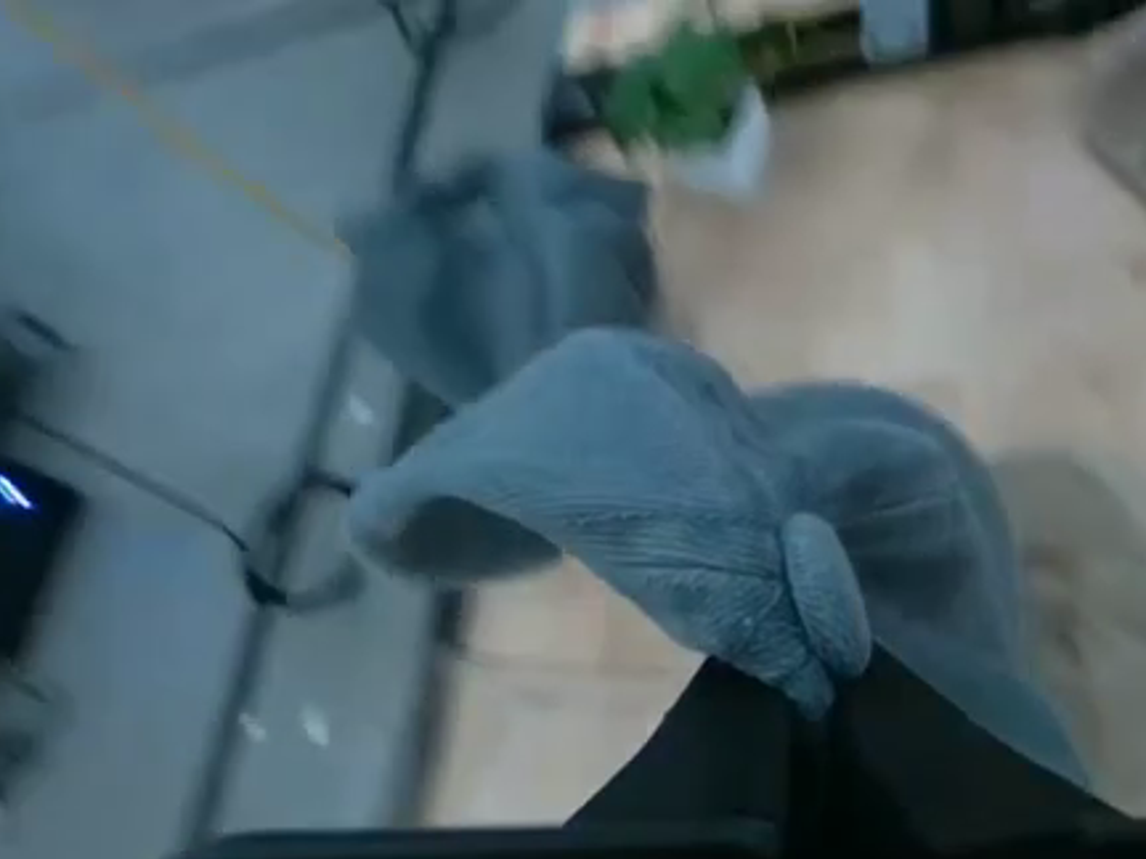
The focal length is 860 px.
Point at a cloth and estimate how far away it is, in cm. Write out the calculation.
Pixel: (505, 261)
Opposite edges: (356, 329), (646, 204)
Size in pixels = √((646 - 356)² + (329 - 204)²) = 316 px
Physical size ≈ 19.4 cm
Distance from the camera = focal length · physical size / size in pixels = 860 · 19.4 / 316 = 52.8 cm
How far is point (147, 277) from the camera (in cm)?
254.2
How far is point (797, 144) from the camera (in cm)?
69.5
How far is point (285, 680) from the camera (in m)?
1.73
